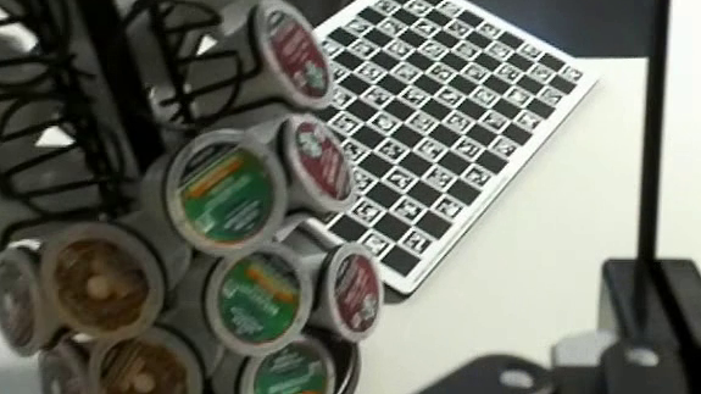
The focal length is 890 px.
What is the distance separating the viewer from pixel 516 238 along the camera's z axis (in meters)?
0.584

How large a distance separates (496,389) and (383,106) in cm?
55.0

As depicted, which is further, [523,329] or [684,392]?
[523,329]

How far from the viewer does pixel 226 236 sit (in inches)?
14.73

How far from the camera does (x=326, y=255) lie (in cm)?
43.9

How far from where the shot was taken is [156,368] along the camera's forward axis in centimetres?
40.6

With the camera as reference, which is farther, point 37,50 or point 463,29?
point 463,29

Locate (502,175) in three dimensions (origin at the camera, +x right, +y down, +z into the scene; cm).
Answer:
(10.8, -1.6, 62.7)

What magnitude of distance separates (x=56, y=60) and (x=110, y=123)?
0.034 meters

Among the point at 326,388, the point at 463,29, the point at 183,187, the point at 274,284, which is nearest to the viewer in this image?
the point at 183,187

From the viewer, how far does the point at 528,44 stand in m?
0.735

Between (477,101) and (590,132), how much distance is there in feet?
0.298

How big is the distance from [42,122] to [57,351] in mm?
111

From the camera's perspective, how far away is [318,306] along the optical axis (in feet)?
1.428

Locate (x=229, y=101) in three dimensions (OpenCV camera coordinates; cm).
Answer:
(-4.9, -3.9, 38.5)

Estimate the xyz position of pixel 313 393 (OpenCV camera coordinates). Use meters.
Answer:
(-0.017, 0.096, 0.440)

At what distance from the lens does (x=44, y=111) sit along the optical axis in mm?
380

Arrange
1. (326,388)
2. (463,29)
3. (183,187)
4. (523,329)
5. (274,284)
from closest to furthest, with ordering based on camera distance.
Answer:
(183,187)
(274,284)
(326,388)
(523,329)
(463,29)

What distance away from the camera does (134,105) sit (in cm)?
38.4

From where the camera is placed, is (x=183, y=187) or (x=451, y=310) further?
(x=451, y=310)

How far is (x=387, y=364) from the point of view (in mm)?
513

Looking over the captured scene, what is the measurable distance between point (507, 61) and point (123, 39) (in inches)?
15.96

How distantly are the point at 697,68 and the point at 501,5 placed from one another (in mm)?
223
